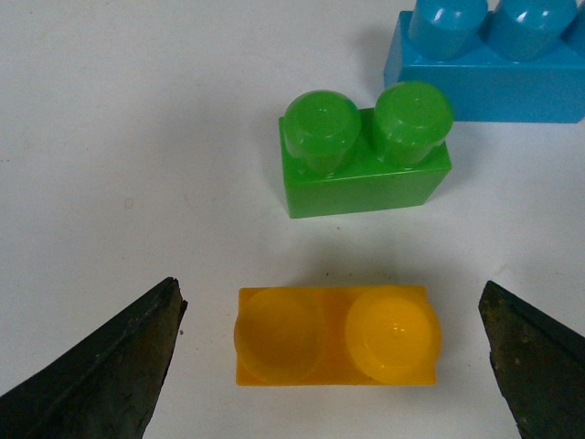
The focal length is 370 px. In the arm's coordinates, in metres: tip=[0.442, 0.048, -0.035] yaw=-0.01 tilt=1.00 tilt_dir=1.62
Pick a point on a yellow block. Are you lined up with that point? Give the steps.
Yellow block: at (334, 337)
Going straight down, the gripper lands at: (327, 305)
Offset right in the image ≈ 0.002 m
Offset up in the image ≈ -0.010 m
Image right, in the arm's axes = (cos(yaw), sin(yaw)) = (cos(-0.01), sin(-0.01)) = (1.000, -0.010)
Image up, in the arm's axes = (-sin(yaw), cos(yaw)) = (0.010, 1.000)
Move = offset right × image right + offset up × image up = 0.002 × (1.000, -0.010) + (-0.010) × (0.010, 1.000) = (0.002, -0.010) m
Target = tip + move = (0.442, 0.048) + (0.002, -0.010) = (0.444, 0.038) m
Distance to move = √(0.002² + (-0.010)²) = 0.010 m
Lined up (within 0.02 m)? 0.010 < 0.02, so yes
